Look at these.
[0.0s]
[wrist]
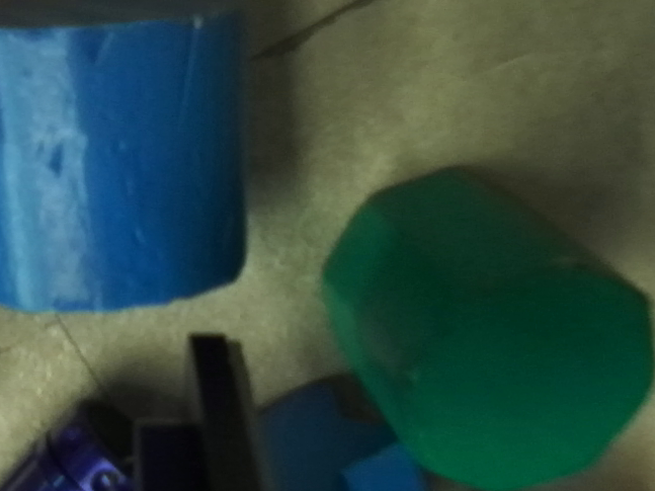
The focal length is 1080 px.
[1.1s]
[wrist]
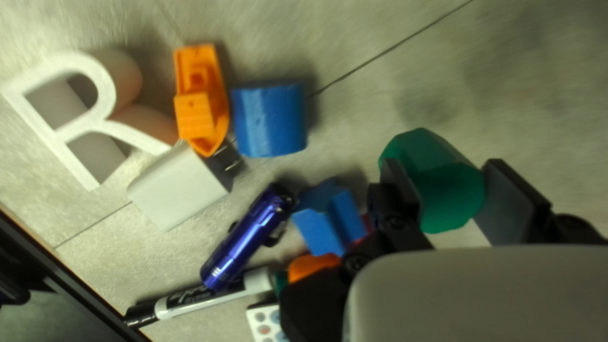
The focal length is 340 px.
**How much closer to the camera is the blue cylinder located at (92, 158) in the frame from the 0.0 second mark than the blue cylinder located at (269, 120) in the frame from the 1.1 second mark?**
5.0 cm

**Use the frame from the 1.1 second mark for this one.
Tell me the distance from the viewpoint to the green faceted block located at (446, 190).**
14.9 cm

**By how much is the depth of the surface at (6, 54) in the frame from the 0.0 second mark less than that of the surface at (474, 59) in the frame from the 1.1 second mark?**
8.2 cm

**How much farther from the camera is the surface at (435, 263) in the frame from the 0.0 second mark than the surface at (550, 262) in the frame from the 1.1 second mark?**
8.9 cm

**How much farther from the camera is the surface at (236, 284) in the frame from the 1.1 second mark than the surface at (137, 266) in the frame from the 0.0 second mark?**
11.1 cm

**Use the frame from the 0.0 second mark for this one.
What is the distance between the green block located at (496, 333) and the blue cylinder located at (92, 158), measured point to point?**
6.2 cm

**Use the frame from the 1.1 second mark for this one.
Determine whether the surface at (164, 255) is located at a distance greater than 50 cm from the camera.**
No

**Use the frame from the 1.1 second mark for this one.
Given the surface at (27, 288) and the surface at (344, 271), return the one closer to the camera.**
The surface at (344, 271)

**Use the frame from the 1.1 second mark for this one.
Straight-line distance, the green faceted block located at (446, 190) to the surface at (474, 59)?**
11.7 cm

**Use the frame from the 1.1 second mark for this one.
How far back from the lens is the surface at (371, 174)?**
24.9 cm

